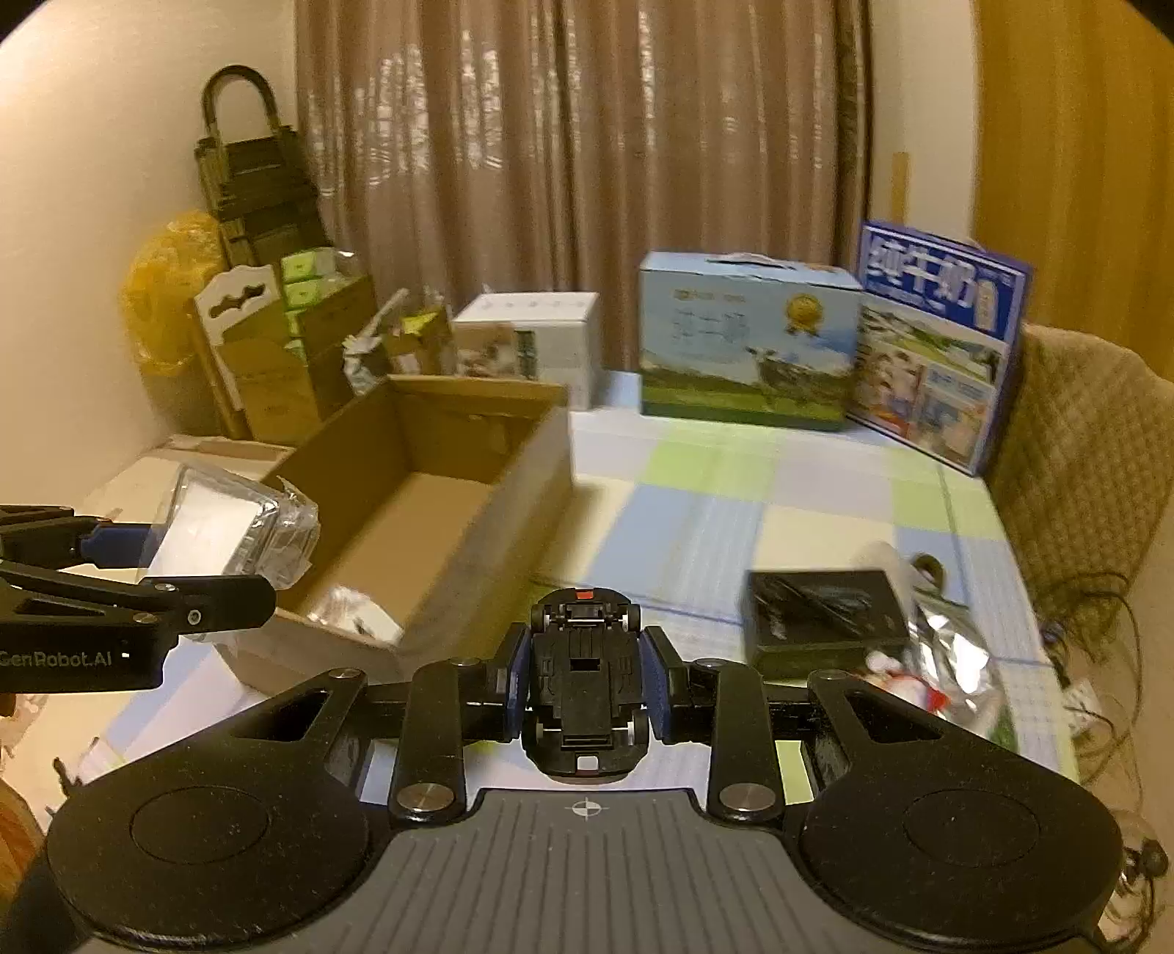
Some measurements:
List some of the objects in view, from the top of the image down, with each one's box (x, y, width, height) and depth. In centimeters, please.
brown curtain: [298, 0, 569, 368], 144.0 cm
yellow plastic bag: [120, 211, 105, 165], 111.3 cm
blue milk carton box: [850, 222, 181, 253], 53.9 cm
blue milk carton box: [641, 252, 220, 177], 63.6 cm
open cardboard box: [191, 275, 185, 170], 117.9 cm
white box: [453, 292, 148, 118], 68.9 cm
open cardboard box: [219, 376, 353, 317], 59.9 cm
black box: [742, 569, 166, 111], 38.2 cm
silver plastic wrapper: [905, 585, 100, 154], 35.6 cm

